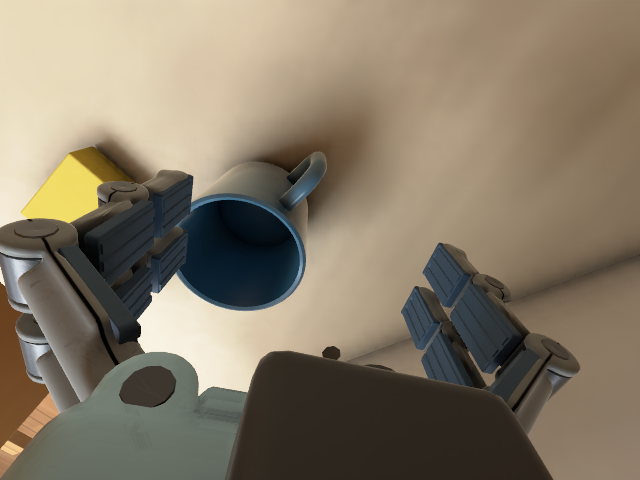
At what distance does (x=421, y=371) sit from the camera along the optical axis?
0.31m

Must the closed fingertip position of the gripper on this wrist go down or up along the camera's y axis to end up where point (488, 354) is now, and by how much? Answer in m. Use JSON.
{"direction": "down", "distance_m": 0.033}

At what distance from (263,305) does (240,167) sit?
109mm

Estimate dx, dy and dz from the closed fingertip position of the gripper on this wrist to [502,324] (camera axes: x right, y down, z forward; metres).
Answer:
(0.066, 0.022, -0.052)

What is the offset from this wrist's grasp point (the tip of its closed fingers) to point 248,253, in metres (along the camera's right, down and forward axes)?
(-0.061, 0.007, 0.122)

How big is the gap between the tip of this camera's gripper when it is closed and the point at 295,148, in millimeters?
128

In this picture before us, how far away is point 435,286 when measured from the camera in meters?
0.14

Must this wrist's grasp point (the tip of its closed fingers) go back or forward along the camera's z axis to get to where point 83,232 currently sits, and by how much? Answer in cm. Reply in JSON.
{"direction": "back", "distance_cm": 6.8}

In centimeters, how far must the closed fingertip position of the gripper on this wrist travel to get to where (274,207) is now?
4.3

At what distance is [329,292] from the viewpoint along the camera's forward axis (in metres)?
0.32

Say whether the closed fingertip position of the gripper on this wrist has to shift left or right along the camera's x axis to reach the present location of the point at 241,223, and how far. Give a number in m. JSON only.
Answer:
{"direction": "left", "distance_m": 0.068}

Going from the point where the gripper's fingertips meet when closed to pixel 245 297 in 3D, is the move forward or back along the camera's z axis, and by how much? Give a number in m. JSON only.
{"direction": "forward", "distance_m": 0.071}

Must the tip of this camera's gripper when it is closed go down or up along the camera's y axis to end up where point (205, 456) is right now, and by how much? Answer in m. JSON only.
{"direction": "down", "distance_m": 0.023}

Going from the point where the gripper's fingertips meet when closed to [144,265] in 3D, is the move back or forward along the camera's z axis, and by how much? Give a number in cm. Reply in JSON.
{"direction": "back", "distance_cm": 3.4}

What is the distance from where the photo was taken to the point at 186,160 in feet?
0.82

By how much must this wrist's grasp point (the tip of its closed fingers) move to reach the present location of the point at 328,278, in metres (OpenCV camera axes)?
(0.014, 0.035, 0.160)

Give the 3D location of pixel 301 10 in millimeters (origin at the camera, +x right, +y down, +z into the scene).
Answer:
(-13, -159, 203)

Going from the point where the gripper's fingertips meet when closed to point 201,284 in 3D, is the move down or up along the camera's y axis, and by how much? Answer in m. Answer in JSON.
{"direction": "down", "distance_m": 0.026}

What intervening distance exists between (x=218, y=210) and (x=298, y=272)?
0.378 ft

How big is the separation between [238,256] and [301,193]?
11.0 centimetres
